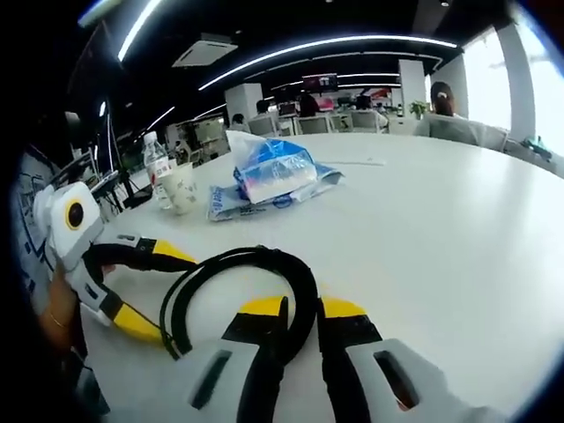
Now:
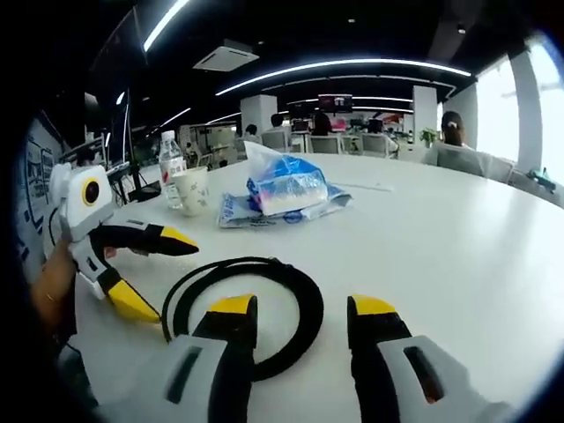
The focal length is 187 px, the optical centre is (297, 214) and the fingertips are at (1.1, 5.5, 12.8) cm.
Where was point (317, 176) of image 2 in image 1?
[303, 156]
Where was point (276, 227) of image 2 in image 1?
[266, 214]
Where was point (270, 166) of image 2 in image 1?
[253, 152]
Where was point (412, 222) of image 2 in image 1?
[408, 195]
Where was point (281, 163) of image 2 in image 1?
[265, 147]
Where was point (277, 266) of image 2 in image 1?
[265, 253]
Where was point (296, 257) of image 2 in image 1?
[285, 241]
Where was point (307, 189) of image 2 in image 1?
[294, 170]
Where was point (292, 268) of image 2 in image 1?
[280, 252]
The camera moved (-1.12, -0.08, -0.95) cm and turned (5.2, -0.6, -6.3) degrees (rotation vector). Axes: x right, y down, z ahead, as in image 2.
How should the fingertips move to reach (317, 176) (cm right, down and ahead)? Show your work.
Match in image 1: (303, 156)
Lens distortion: small
With the camera's turn undone = (303, 156) rotated by (-5.2, 0.6, 6.3) degrees = (310, 175)
Parallax in x = 310 - 317 = -7 px, too small to triangulate
Depth by eye ≈ 27.0 cm
Right of the camera ≈ 2.9 cm
Down from the camera ≈ -5.7 cm
From the fingertips = (right, down, depth) - fingertips = (2.9, -5.7, 27.0) - (1.1, 5.5, 12.8) = (1.8, -11.2, 14.2) cm
Between the fingers? no
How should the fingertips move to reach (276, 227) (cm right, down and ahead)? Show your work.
Match in image 1: (266, 214)
Lens distortion: small
With the camera's turn undone = (266, 214) rotated by (-5.2, 0.6, 6.3) degrees = (267, 228)
Parallax in x = 267 - 276 = -9 px, too small to triangulate
Depth by eye ≈ 26.8 cm
Right of the camera = (x - centre x) · depth / focal length = (276 - 297) · 26.8 / 187 = -3.0 cm
Down from the camera = (y - centre y) · depth / focal length = (227 - 214) · 26.8 / 187 = 1.9 cm
From the fingertips = (right, down, depth) - fingertips = (-3.0, 1.9, 26.8) - (1.1, 5.5, 12.8) = (-4.1, -3.6, 14.0) cm
Between the fingers? no
